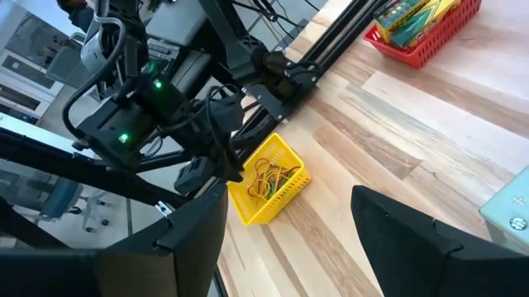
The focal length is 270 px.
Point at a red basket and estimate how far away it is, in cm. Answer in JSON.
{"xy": [416, 58], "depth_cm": 42.4}
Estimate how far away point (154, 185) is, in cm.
57.8
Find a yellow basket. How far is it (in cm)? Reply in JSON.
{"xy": [261, 211], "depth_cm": 46.7}
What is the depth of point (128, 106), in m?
0.315
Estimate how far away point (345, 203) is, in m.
0.434
